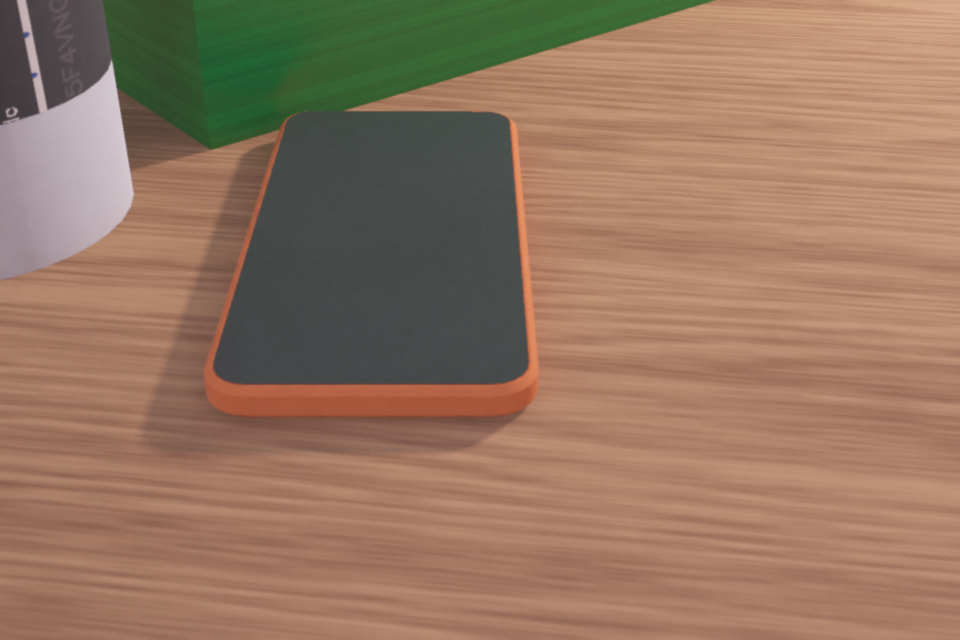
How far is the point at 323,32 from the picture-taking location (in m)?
0.379

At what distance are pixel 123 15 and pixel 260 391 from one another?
18.7cm

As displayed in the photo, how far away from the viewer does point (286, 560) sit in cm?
22.2

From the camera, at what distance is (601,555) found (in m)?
0.224

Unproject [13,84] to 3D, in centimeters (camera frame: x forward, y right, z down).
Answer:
(28.5, -11.0, -5.5)

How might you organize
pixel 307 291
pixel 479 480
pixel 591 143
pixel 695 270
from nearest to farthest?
1. pixel 479 480
2. pixel 307 291
3. pixel 695 270
4. pixel 591 143

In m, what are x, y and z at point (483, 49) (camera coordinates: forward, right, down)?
(0.426, 0.001, -0.095)

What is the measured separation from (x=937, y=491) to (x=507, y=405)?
0.088m

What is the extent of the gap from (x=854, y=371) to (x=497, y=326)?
8.1 centimetres

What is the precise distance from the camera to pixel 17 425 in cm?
25.5

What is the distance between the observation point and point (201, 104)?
365mm

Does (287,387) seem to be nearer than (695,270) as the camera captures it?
Yes

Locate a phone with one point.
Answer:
(382, 273)

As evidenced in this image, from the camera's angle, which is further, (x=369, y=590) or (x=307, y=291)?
(x=307, y=291)

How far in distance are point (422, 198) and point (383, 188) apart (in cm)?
1.2

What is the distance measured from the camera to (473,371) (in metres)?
0.259

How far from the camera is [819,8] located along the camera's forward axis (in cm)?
48.9

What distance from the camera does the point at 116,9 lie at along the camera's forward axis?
1.279 feet
